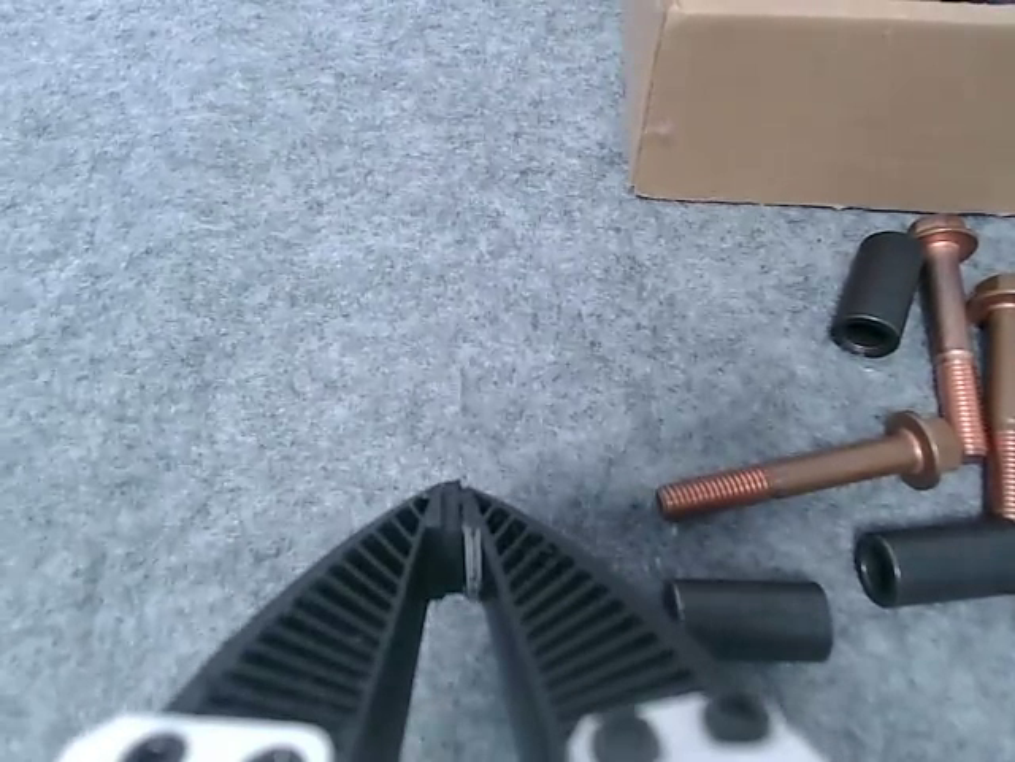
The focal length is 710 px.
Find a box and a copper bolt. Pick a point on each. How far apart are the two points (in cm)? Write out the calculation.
Box: at (876, 103), depth ≈ 19.9 cm
Copper bolt: at (917, 448), depth ≈ 17.9 cm
Offset in the image plane ≈ 9.3 cm
Depth offset = 19.9 - 17.9 = 2.0 cm
Total distance = √(offset in the image plane² + depth offset²) = √(9.3² + 2.0²) = 9.5 cm
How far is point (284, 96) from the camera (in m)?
0.266
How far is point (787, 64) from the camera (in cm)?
19.0
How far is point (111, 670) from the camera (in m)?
0.168
